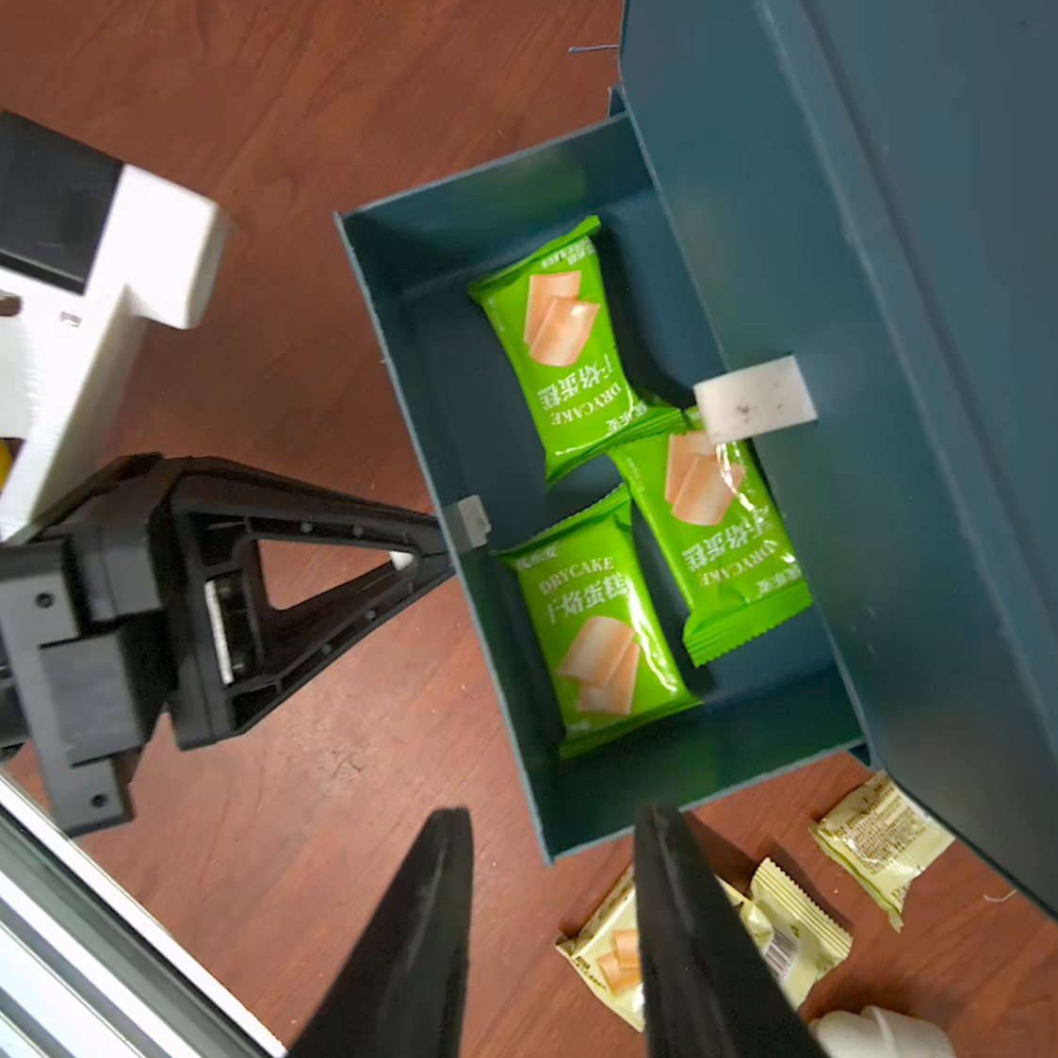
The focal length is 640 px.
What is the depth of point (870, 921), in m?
0.305
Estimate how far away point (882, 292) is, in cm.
9.8
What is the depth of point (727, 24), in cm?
11.5
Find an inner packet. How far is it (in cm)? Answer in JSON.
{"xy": [541, 301], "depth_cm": 26.8}
